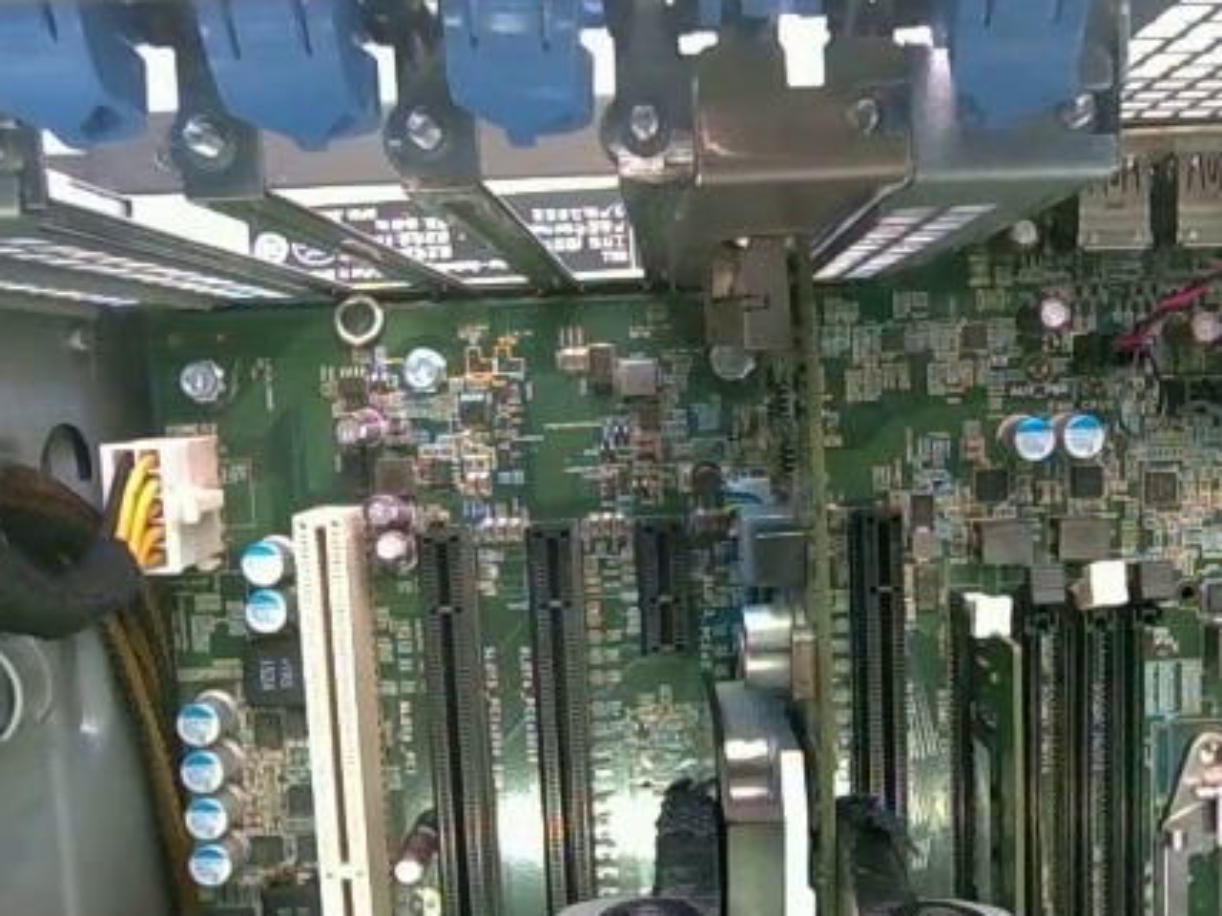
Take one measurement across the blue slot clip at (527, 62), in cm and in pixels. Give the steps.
Physical span ≈ 1.2 cm
Opposite edges: (449, 70), (594, 56)
Apparent span = √((594 - 449)² + (70 - 56)²) = 146 px
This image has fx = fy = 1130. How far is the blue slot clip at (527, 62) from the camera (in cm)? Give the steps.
Depth = focal length × physical span / apparent span = 1130 × 1.2 / 146 = 9.3 cm
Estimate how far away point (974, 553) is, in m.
0.219
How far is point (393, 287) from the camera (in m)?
0.206
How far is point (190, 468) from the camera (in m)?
0.199
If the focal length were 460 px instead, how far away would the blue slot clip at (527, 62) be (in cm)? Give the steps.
Depth = focal length × physical span / apparent span = 460 × 1.2 / 146 = 3.8 cm
